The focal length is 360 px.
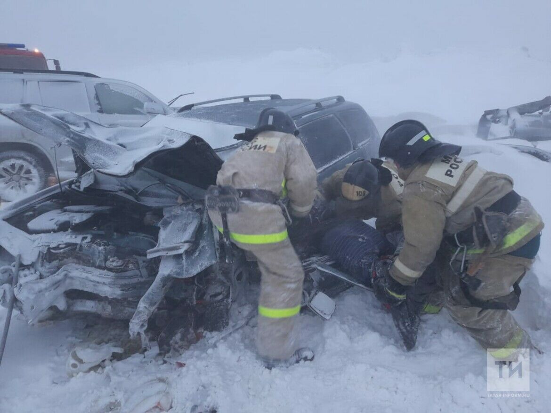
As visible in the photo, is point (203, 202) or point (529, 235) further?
point (203, 202)

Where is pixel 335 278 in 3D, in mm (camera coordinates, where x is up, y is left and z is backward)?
(-596, -494, -3025)

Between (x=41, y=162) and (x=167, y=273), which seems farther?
(x=41, y=162)

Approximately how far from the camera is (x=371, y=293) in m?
3.08

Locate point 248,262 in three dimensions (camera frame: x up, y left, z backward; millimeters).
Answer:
(-435, 211, -2842)

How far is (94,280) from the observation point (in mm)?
2451

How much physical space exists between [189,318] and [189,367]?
1.15 ft

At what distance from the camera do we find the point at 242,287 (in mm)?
2896

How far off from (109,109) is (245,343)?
4.84 metres

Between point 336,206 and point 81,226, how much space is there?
2.11 meters

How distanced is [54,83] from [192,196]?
434 centimetres

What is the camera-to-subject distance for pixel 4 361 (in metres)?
2.57

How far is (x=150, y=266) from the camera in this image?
8.43 ft

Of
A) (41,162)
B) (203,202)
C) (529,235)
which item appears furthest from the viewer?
(41,162)

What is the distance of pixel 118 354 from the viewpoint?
2646 millimetres

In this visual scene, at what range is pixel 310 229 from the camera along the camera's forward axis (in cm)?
316

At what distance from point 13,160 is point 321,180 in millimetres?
4788

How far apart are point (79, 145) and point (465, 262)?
8.51 ft

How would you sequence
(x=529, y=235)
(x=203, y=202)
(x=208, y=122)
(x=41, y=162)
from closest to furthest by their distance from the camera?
(x=529, y=235)
(x=203, y=202)
(x=208, y=122)
(x=41, y=162)

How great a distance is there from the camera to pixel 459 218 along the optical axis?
230 cm

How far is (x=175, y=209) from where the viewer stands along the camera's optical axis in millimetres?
2602

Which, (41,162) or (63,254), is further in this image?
(41,162)

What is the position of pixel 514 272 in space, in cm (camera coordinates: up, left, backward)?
(-42, -151, -231)
